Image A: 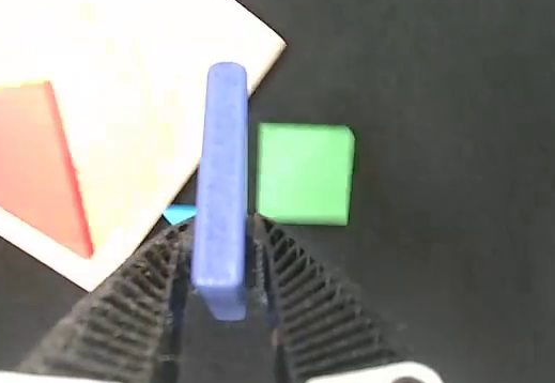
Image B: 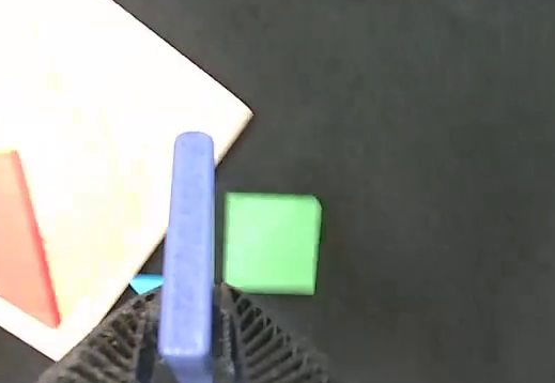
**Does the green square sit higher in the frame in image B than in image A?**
no

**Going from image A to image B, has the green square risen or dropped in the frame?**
dropped

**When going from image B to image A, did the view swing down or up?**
down

